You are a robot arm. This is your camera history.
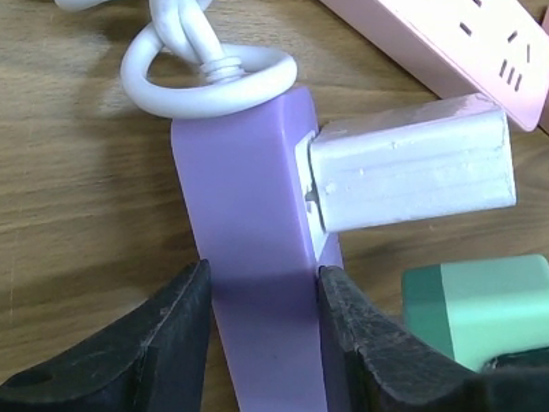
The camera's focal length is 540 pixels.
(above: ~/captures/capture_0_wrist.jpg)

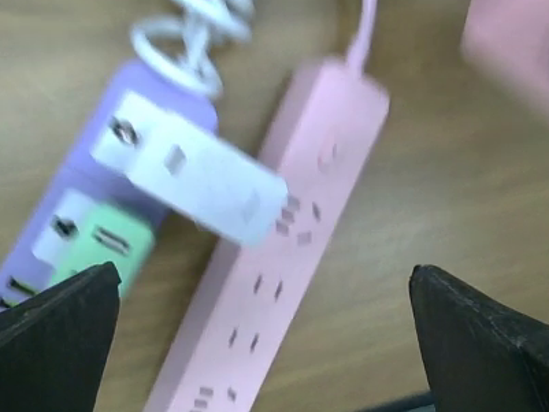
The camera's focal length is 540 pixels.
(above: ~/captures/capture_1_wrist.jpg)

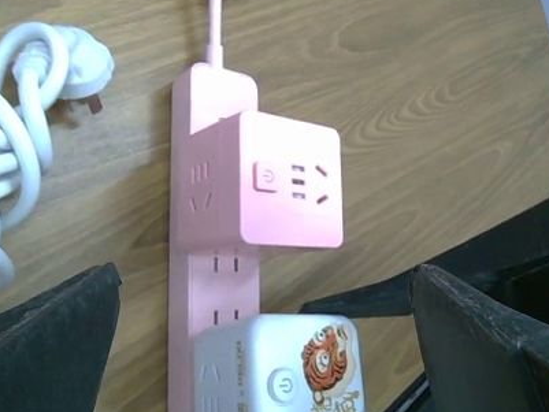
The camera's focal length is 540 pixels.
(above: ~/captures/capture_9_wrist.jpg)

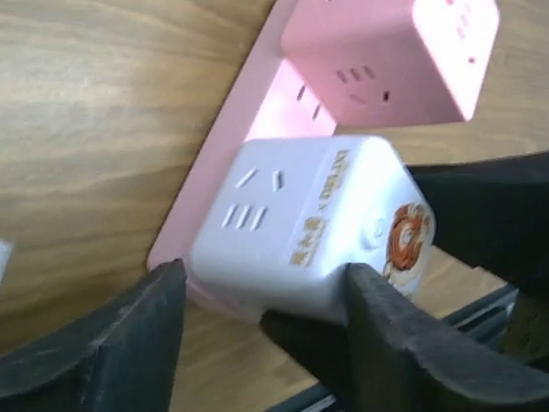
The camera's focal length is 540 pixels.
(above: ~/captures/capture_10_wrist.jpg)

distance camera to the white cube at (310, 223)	15.9cm.
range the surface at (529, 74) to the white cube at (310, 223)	41.5cm.
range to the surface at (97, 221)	19.1cm.
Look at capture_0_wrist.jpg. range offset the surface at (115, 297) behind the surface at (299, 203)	3.2cm.
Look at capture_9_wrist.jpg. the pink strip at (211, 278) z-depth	27.9cm.
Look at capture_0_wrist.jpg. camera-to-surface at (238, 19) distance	18.6cm.
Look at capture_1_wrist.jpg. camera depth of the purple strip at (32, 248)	23.7cm.
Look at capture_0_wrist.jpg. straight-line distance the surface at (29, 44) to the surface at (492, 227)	22.6cm.
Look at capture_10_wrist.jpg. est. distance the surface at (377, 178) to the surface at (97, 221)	9.9cm.
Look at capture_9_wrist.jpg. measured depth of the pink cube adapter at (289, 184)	24.2cm.
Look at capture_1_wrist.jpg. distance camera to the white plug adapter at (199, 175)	19.2cm.
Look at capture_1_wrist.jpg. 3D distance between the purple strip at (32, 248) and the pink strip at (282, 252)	11.2cm.
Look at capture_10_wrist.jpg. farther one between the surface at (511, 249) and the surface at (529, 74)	The surface at (529, 74).
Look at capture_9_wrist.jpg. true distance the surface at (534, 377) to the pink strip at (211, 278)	21.4cm.
